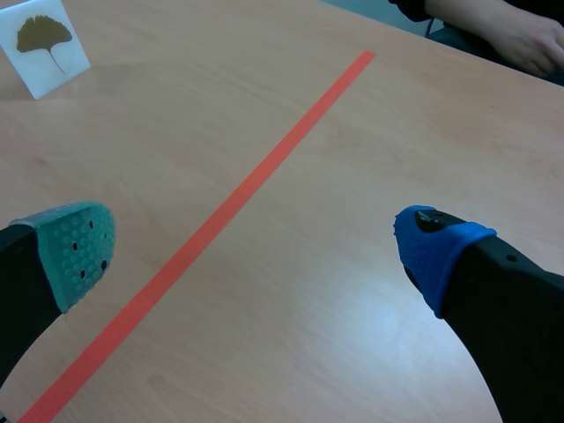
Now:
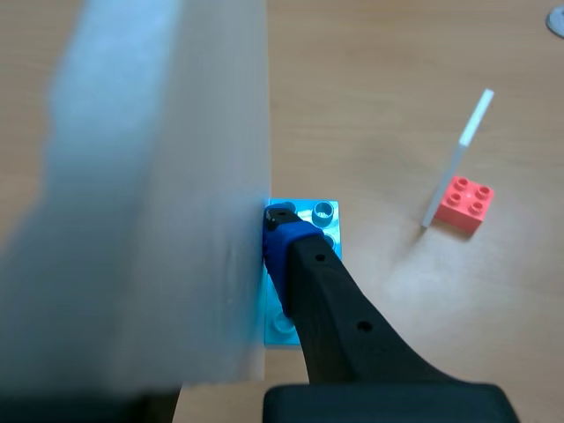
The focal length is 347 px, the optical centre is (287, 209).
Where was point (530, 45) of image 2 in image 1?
out of view
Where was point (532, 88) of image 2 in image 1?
out of view
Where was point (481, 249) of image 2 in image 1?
out of view
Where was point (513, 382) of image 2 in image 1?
out of view
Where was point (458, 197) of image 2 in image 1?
out of view
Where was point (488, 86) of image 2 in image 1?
out of view
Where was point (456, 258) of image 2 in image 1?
out of view
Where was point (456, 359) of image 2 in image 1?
out of view
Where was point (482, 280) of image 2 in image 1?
out of view
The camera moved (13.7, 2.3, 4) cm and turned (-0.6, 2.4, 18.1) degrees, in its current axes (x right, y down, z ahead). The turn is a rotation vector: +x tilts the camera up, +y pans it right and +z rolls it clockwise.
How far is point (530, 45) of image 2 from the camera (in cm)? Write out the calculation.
In image 1: out of view, so can't triangulate
Estimated depth ≈ 38.6 cm
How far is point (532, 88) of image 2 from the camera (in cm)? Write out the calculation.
In image 1: out of view, so can't triangulate
Estimated depth ≈ 35.1 cm
